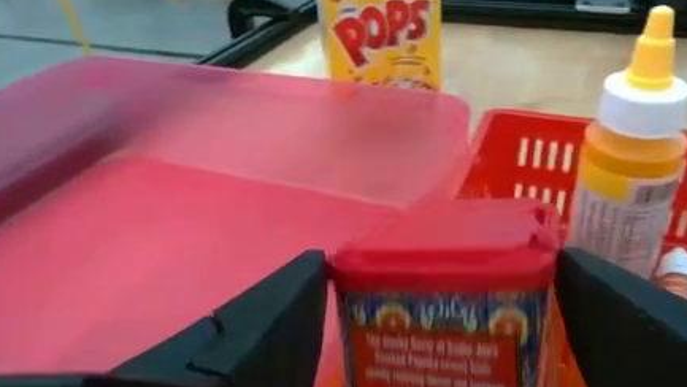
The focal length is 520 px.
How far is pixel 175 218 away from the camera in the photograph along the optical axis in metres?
0.292

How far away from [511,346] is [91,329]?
7.70 inches

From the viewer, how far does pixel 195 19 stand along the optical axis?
3.596 metres

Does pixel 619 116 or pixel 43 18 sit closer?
pixel 619 116

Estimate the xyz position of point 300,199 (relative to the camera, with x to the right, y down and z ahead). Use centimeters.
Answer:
(-2.3, 0.3, 29.6)

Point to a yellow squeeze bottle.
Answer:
(625, 148)

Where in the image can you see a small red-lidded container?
(443, 338)

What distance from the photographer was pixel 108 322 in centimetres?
23.1

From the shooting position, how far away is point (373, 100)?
25.5 cm

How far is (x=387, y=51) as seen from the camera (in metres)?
0.313

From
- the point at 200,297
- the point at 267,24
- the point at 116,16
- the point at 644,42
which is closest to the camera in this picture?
the point at 644,42

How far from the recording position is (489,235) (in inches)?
3.91

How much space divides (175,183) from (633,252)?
0.829 ft

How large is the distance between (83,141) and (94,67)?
0.048 m

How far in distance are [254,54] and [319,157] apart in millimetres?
237

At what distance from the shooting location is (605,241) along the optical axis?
0.183m

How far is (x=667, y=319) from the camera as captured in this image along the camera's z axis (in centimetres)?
6.9

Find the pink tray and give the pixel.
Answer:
(119,210)

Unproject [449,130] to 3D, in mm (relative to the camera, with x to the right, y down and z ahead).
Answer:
(51, -30, 242)
